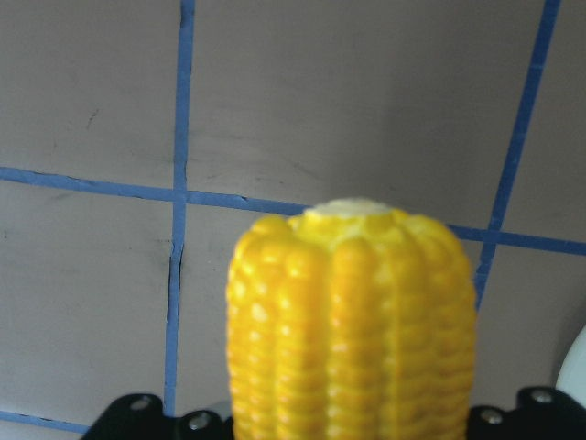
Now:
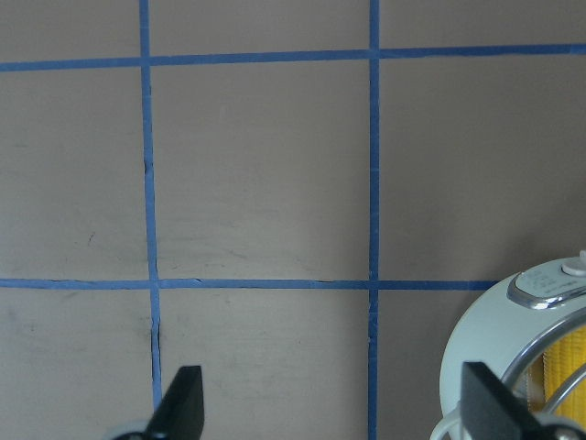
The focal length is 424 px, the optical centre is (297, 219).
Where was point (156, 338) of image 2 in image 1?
[176, 269]
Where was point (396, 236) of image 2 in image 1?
[542, 172]
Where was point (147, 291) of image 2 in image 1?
[170, 204]
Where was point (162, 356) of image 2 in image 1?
[183, 293]
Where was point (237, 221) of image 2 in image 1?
[312, 120]
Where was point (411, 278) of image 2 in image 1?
[548, 234]
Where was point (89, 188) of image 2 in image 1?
[93, 40]
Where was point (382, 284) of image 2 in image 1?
[504, 238]
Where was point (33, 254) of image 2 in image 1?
[7, 131]
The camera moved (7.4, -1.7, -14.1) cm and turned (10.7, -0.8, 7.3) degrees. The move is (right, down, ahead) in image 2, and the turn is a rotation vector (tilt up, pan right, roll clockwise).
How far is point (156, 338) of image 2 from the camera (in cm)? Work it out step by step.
Same point in image 1: (176, 269)
Lens distortion: small
Without the rotation = (176, 269) rotated by (-10.7, 0.8, -7.3) degrees = (190, 367)
Shift in x = 190 − 156 = 34 px
Pixels from centre = 190 − 297 = -107 px
Depth = (focal length × move right − pixels from centre × move ahead) / shift = (424 × 7.4 − (-107) × (-14.1)) / 34 = (3137.6 − 1508.7) / 34 = 1628.9 / 34 = 47.9 cm
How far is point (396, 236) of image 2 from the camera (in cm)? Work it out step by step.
Same point in image 1: (542, 172)
Lens distortion: small
Without the rotation = (542, 172) rotated by (-10.7, 0.8, -7.3) degrees = (545, 220)
Shift in x = 545 − 396 = 149 px
Pixels from centre = 545 − 297 = 248 px
Depth = (focal length × move right − pixels from centre × move ahead) / shift = (424 × 7.4 − 248 × (-14.1)) / 149 = (3137.6 − (-3496.8)) / 149 = 6634.4 / 149 = 44.5 cm
